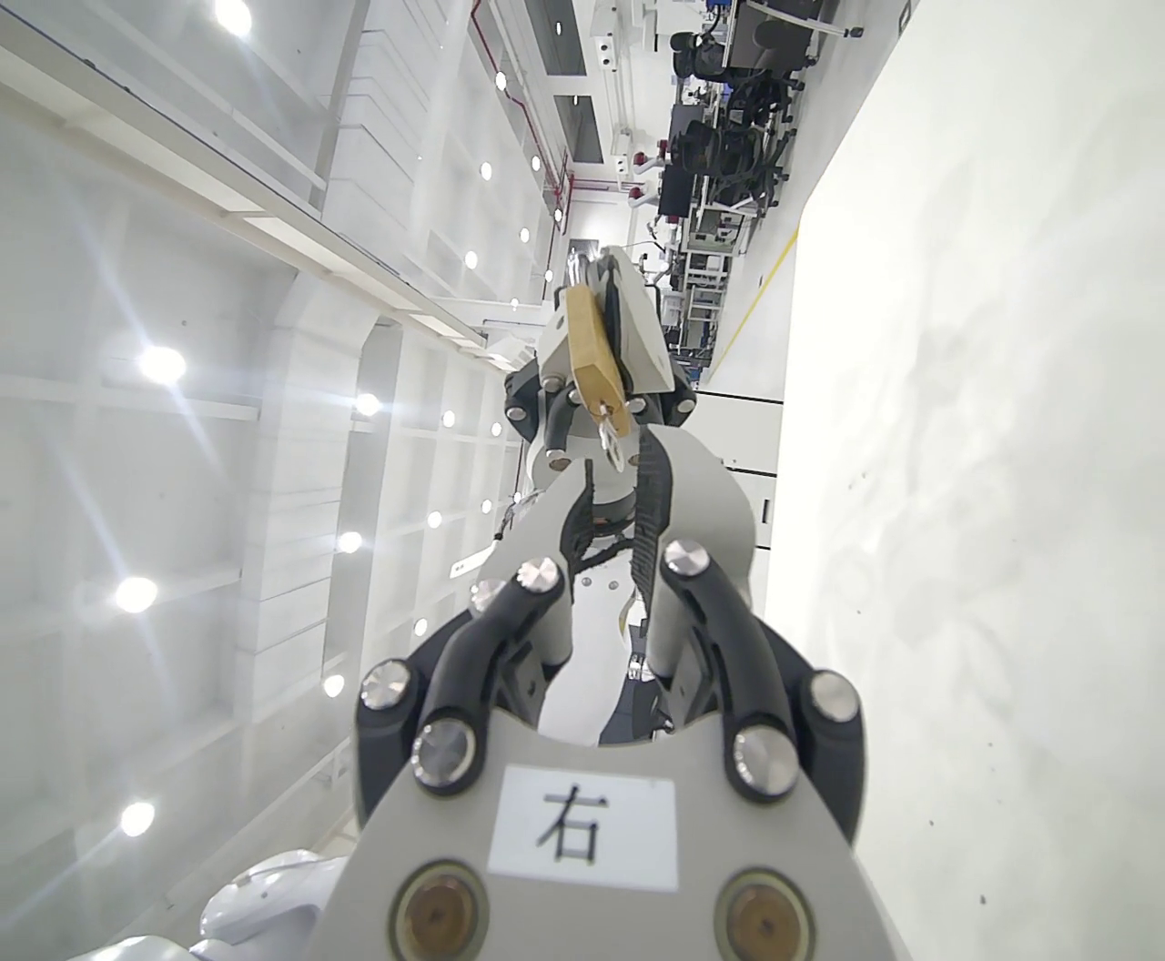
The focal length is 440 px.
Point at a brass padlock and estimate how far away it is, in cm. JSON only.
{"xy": [592, 351], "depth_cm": 13.3}
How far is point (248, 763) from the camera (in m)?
3.138
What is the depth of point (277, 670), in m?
3.343
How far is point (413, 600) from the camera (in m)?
4.780
